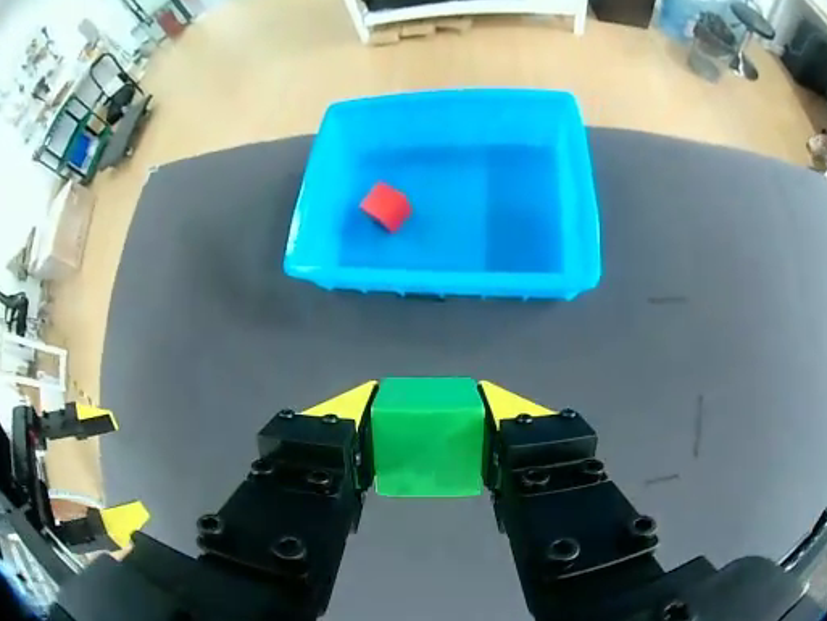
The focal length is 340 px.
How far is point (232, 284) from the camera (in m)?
0.336
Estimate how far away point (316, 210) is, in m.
0.272
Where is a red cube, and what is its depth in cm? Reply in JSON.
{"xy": [386, 205], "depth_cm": 28.7}
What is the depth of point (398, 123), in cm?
29.8
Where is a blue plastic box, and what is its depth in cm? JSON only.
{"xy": [444, 278], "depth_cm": 21.9}
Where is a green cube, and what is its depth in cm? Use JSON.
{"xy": [428, 445], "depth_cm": 8.9}
